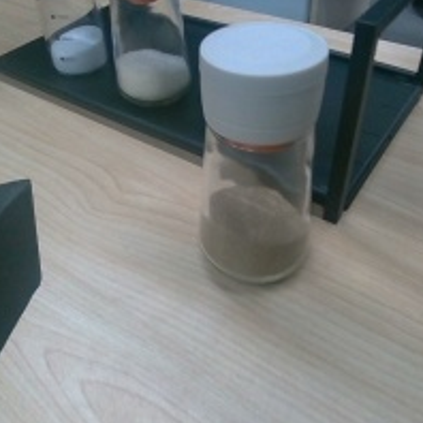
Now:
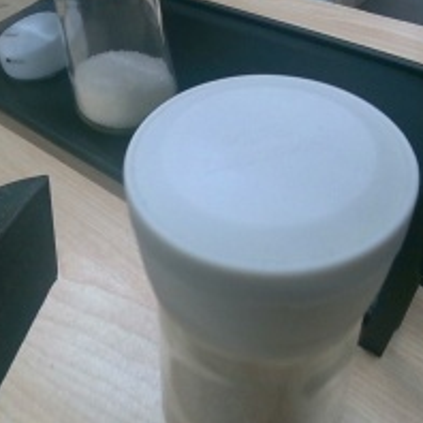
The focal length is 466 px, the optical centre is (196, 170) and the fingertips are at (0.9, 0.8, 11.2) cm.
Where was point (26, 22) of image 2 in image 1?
[74, 32]
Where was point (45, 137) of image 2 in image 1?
[94, 112]
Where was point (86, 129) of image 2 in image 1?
[126, 103]
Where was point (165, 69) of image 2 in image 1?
[184, 62]
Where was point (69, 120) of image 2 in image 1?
[112, 99]
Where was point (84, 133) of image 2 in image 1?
[124, 105]
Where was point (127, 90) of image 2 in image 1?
[157, 72]
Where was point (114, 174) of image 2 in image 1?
[148, 128]
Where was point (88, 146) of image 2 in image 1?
[129, 112]
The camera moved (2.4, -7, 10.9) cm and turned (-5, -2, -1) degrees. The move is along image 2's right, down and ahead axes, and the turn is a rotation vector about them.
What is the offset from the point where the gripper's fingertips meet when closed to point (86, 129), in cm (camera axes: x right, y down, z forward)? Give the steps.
In image 1: (126, 103)
Lens distortion: small
Without the rotation = (126, 103) rotated by (5, 2, 1) degrees = (143, 60)
Parallax in y = 60 - 129 = -69 px
Pixels from centre = 60 - 170 = -110 px
Depth = (focal length × move down - pixels from centre × move ahead) / parallax = (466 × (-7) - (-110) × 10.9) / (-69) = (-3262 - (-1199)) / (-69) = -2063 / (-69) = 29.9 cm
Right of the camera = (x - centre x) × depth / focal length = (86 - 196) × 29.9 / 466 = -7.1 cm
Down from the camera = (y - centre y) × depth / focal length = (129 - 170) × 29.9 / 466 = -2.6 cm
Offset = (right, down, depth) - fingertips = (-7.1, -2.6, 29.9) - (0.9, 0.8, 11.2) = (-8.0, -3.4, 18.7) cm
Would closing now pinch that exact spot? no
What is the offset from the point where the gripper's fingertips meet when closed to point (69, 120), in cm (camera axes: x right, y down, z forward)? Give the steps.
In image 1: (112, 99)
Lens distortion: small
Without the rotation = (112, 99) rotated by (5, 2, 1) degrees = (129, 56)
Parallax in y = 56 - 120 = -64 px
Pixels from centre = 56 - 170 = -114 px
Depth = (focal length × move down - pixels from centre × move ahead) / parallax = (466 × (-7) - (-114) × 10.9) / (-64) = (-3262 - (-1242.6)) / (-64) = -2019.4 / (-64) = 31.6 cm
Right of the camera = (x - centre x) × depth / focal length = (69 - 196) × 31.6 / 466 = -8.6 cm
Down from the camera = (y - centre y) × depth / focal length = (120 - 170) × 31.6 / 466 = -3.4 cm
Offset = (right, down, depth) - fingertips = (-8.6, -3.4, 31.6) - (0.9, 0.8, 11.2) = (-9.5, -4.2, 20.4) cm
Would closing now pinch that exact spot? no
